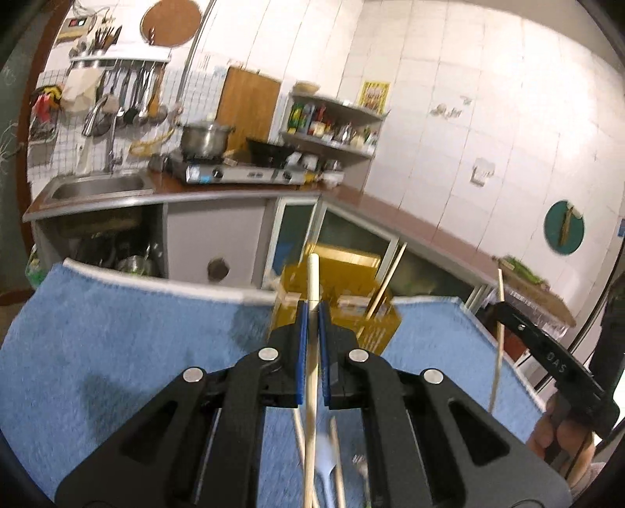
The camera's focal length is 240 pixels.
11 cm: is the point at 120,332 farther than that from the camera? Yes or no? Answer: yes
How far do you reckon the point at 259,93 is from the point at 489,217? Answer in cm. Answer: 172.8 cm
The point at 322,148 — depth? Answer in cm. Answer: 186.6 cm
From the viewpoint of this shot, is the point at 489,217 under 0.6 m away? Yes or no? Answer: no
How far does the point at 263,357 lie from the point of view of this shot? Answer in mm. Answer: 77 mm
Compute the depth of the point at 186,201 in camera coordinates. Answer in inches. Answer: 35.4 in
